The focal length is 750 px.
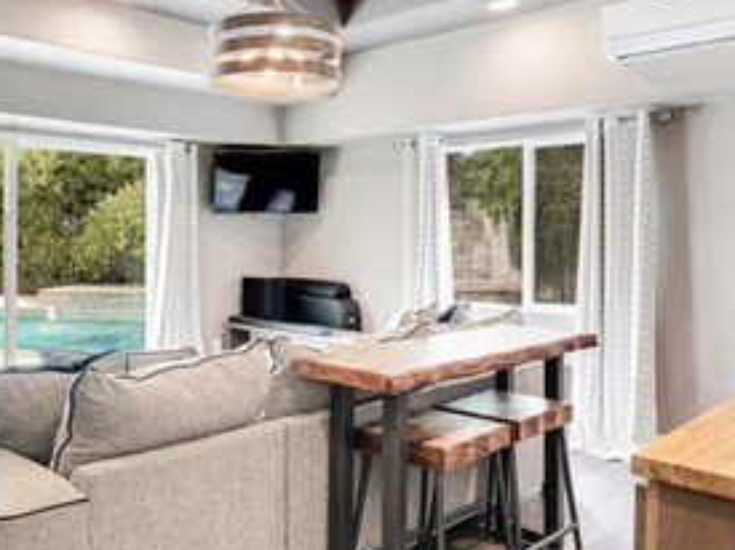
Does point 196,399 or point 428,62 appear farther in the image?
point 428,62

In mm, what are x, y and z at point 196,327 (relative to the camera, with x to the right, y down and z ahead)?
(-1361, 401, 5712)

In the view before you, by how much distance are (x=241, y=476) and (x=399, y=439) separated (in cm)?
51

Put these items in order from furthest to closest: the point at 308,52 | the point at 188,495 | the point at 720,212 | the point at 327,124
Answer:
the point at 327,124
the point at 720,212
the point at 308,52
the point at 188,495

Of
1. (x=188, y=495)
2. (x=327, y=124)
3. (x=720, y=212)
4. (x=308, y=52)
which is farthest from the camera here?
(x=327, y=124)

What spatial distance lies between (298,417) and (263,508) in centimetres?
32

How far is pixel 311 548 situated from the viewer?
260 centimetres

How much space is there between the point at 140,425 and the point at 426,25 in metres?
3.45

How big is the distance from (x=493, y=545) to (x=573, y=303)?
6.94 ft

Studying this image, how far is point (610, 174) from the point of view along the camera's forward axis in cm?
465

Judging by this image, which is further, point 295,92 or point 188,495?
point 295,92

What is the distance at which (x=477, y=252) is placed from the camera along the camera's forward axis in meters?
5.60

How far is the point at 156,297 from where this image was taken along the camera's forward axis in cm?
561

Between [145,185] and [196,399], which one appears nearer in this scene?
[196,399]

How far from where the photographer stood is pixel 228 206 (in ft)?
19.1

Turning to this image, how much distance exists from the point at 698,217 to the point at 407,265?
6.16 feet

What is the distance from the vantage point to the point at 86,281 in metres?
5.37

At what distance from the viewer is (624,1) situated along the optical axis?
13.5 ft

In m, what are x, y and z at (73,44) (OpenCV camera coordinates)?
(-1.63, -1.28, 3.86)

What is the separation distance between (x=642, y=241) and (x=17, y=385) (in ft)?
11.7

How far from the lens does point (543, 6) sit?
14.5 ft

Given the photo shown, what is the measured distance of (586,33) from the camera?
4.32 metres

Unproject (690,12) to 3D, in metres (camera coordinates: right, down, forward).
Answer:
(1.48, -1.26, 3.78)
